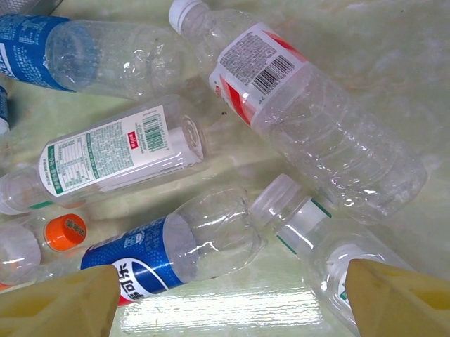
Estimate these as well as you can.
[INFO] the white-labelled bottle near 354,159 side relative to gripper (left/right): Right.
[INFO] the orange cap near 65,232 lateral position vs fingertips: 143 mm left.
[INFO] camera range to the orange cap near 65,232: 236 mm.
